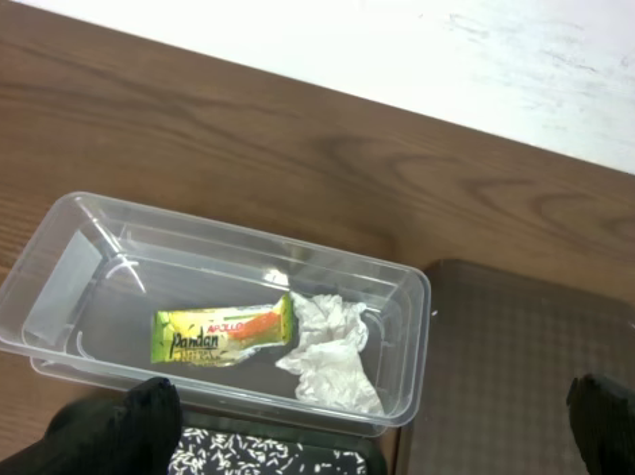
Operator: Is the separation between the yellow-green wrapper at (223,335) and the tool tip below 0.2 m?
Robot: No.
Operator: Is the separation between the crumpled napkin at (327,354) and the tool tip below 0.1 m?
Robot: No.
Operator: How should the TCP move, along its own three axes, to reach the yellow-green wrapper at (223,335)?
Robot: 0.141 m to the left, 0.190 m down and 0.265 m forward.
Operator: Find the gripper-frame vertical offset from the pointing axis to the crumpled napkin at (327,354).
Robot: 0.195 m down.
